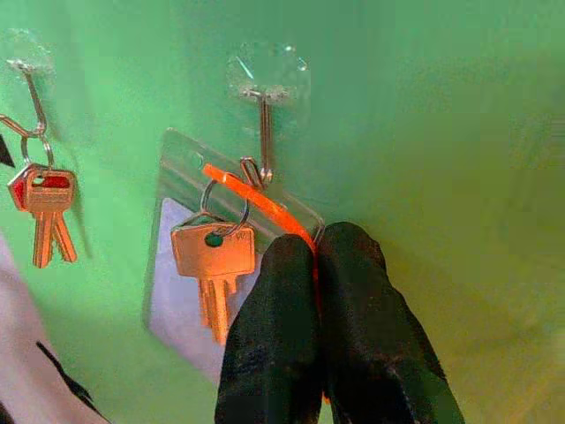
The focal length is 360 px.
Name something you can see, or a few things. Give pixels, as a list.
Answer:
- clear adhesive wire hook (265, 116)

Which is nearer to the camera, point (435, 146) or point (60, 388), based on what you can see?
point (435, 146)

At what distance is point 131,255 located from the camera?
0.579 feet

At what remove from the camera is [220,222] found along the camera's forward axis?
12.1cm

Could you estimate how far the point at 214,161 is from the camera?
4.75 inches

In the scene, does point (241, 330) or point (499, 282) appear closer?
point (241, 330)

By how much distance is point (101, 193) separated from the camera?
0.549 ft

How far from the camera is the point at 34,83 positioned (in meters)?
0.155

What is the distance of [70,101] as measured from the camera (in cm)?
14.9

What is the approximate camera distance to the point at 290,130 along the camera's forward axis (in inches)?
4.03

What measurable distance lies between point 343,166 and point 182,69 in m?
0.060

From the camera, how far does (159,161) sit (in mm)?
136

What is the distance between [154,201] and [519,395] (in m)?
0.139

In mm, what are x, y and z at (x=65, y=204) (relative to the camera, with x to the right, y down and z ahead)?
(-106, -2, 175)

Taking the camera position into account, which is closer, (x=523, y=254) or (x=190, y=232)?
(x=523, y=254)

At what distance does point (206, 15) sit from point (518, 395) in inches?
5.43

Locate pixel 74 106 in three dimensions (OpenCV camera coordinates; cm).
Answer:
(-8.7, -4.3, 14.9)

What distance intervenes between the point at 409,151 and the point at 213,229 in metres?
0.065
